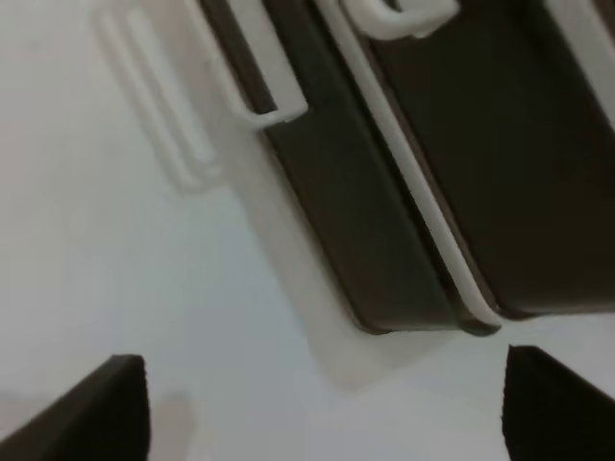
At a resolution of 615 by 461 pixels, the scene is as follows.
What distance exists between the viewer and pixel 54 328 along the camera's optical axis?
0.213 meters

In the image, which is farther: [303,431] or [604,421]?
[303,431]

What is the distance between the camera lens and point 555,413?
0.318ft

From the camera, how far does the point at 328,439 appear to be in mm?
234

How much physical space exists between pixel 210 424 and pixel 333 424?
51 mm

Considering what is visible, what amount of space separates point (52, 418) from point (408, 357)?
194mm

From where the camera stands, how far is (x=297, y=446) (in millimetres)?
227

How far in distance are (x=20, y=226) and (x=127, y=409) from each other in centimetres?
13.9

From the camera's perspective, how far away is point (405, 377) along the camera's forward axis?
0.852 feet

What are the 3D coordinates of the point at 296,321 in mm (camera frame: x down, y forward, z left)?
(37, 244, 4)

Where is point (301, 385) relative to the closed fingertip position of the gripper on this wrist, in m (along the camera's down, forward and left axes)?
(0.030, 0.115, 0.006)

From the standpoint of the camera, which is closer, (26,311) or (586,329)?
(26,311)

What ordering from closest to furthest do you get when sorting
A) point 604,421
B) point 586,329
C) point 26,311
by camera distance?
point 604,421, point 26,311, point 586,329

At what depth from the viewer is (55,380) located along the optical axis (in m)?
0.208

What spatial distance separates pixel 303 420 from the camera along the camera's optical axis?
23.1 cm

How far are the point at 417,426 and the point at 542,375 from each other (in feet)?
0.539

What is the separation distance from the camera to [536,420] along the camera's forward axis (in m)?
0.104

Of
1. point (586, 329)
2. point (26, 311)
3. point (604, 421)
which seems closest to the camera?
point (604, 421)

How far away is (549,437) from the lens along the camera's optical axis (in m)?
0.100

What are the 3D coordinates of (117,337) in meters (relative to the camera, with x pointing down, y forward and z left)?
(0.039, 0.218, 0.070)

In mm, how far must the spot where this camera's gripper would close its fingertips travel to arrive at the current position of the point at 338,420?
128

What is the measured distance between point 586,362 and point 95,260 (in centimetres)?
24.4

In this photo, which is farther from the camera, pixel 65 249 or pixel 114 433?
pixel 65 249

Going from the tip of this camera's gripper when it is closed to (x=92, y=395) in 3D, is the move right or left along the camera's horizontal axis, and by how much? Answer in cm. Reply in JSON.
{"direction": "left", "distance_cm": 4.0}

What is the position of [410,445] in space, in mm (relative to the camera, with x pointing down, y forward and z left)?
(90, 250, -45)

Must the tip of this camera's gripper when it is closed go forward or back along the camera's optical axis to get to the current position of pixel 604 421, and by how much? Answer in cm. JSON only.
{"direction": "back", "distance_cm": 3.3}

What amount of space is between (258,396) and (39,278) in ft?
0.305
